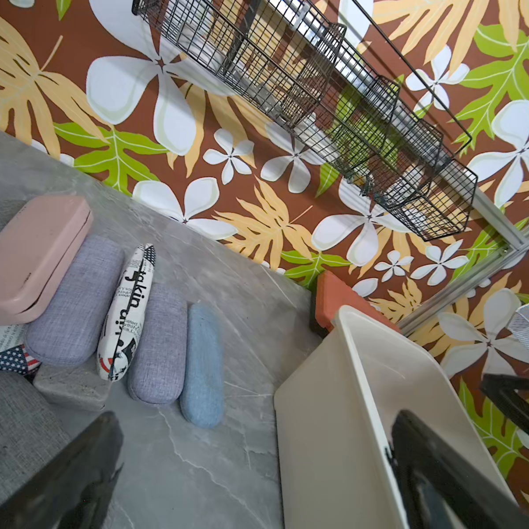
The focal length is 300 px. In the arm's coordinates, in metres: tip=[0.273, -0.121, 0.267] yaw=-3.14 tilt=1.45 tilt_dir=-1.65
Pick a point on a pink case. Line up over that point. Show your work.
Pink case: at (3, 292)
Going straight down, the gripper lands: below the image
Gap right in the image ≈ -0.135 m
Gap up in the image ≈ 0.140 m
Image right, in the arm's axes = (cos(yaw), sin(yaw)) = (cos(-3.14), sin(-3.14)) = (-1.000, -0.002)
Image up, in the arm's axes = (-sin(yaw), cos(yaw)) = (0.002, -1.000)
Move = gap right × image right + gap up × image up = -0.135 × (-1.000, -0.002) + 0.140 × (0.002, -1.000) = (0.135, -0.140) m
Target = tip + move = (0.273, -0.121) + (0.135, -0.140) = (0.408, -0.261) m
Distance to move = √(0.135² + (-0.140)²) = 0.194 m
Lined up before the move (within 0.02 m)? 0.194 ≥ 0.02, so no
